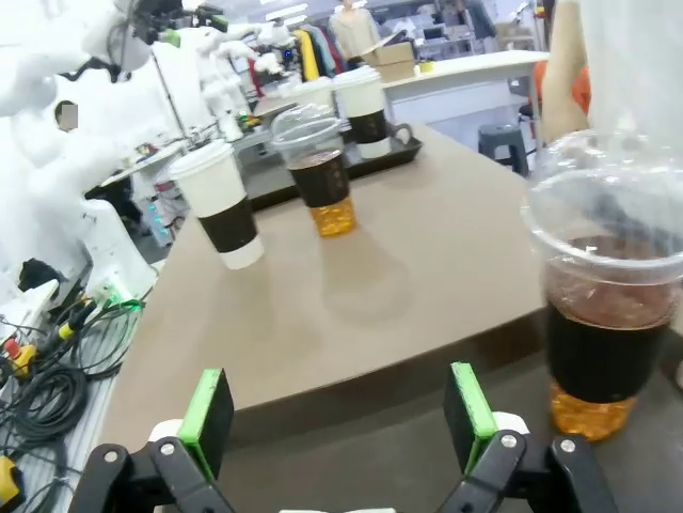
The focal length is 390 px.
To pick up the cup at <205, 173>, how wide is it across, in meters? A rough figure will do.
0.07
